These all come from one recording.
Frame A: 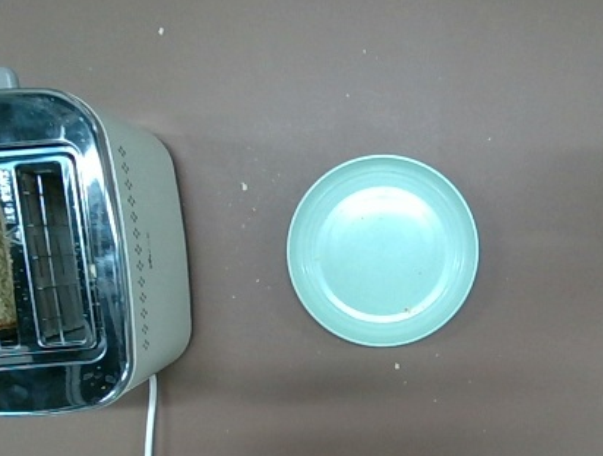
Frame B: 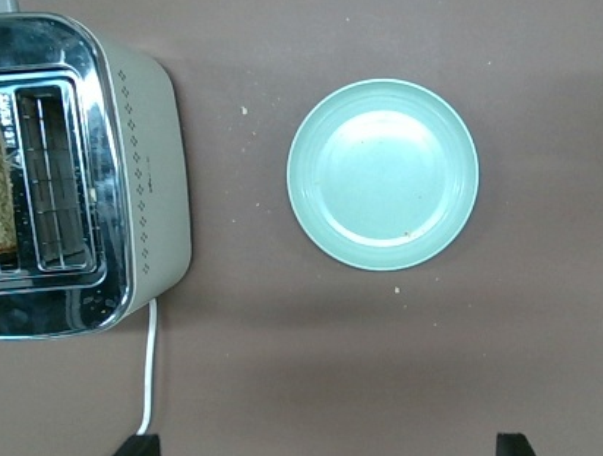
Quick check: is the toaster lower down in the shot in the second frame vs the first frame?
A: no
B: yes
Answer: A: no
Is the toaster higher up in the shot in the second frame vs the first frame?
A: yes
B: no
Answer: A: yes
